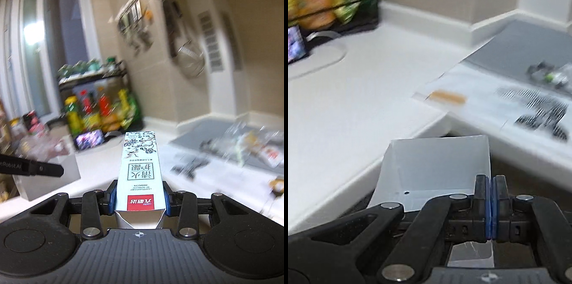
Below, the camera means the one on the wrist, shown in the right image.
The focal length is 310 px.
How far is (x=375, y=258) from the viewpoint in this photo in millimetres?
78

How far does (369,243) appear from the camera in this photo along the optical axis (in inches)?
3.06

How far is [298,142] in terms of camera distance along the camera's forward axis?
1.436 ft

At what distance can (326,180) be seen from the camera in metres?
0.380

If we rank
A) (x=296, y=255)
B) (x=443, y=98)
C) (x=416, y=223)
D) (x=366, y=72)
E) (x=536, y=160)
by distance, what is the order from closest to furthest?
(x=296, y=255)
(x=416, y=223)
(x=536, y=160)
(x=443, y=98)
(x=366, y=72)

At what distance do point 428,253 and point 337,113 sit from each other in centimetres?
45.4

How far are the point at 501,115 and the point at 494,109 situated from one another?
1.7cm

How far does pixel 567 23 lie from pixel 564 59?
6.28 inches

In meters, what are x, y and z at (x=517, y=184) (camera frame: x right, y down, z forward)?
(0.142, 0.073, 0.499)

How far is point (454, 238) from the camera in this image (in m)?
0.100

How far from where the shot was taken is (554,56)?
2.075ft

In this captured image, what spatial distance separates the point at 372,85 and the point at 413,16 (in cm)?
27.9

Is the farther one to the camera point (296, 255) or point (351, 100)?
point (351, 100)

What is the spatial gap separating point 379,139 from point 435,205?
34.7 centimetres

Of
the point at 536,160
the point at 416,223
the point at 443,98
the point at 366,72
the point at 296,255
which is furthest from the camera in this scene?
the point at 366,72

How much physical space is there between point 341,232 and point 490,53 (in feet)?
1.977

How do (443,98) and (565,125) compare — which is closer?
(565,125)

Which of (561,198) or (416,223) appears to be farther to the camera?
(561,198)

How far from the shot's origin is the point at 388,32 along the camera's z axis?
0.769 metres

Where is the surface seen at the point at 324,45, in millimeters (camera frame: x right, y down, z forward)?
(-269, -227, 714)

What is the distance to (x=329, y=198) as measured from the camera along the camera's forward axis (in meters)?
0.360

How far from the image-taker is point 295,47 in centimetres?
63.7

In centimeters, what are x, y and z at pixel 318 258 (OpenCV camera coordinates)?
(-2.8, 2.8, 6.9)
